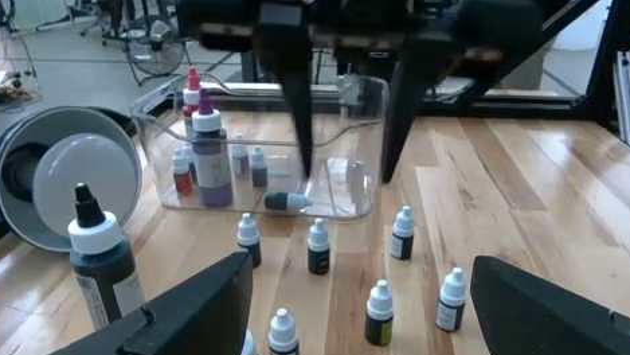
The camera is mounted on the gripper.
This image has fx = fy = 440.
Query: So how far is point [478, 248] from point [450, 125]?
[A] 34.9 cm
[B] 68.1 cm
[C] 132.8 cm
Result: A
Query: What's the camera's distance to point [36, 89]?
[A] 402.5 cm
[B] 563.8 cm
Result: A
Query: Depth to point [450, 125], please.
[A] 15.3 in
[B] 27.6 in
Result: B
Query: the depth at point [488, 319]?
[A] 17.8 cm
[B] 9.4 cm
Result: B
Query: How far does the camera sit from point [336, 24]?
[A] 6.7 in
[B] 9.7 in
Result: B
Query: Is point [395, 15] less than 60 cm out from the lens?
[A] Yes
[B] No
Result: A
